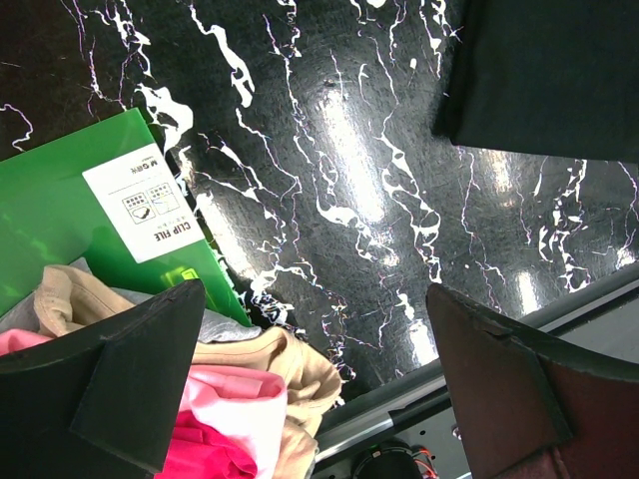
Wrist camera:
### Where along the depth axis is the white label seen at (136, 190), counting from the camera?
25.7 cm

### Planning a pinch grasp on the white label seen at (136, 190): how wide is it?
5.2 cm

